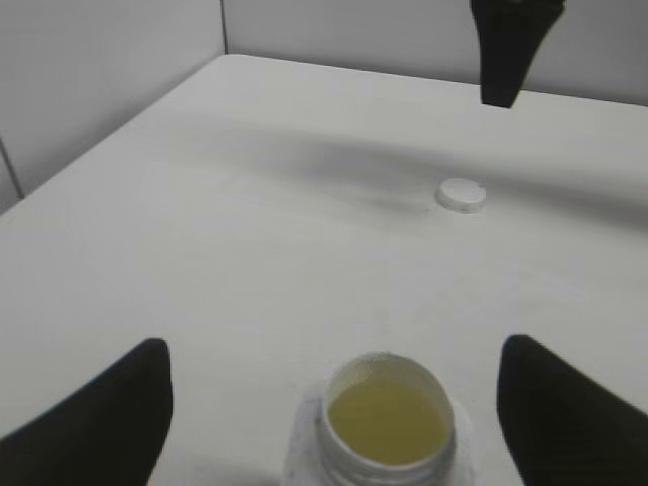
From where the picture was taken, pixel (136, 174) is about 47 cm away.
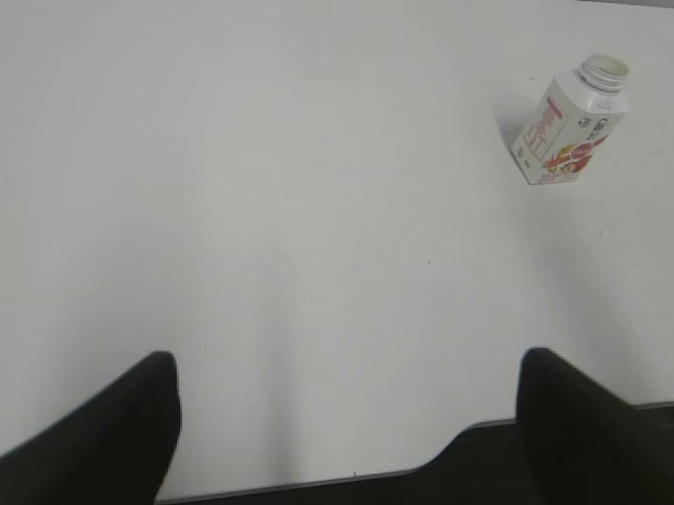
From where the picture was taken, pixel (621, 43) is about 65 cm away.
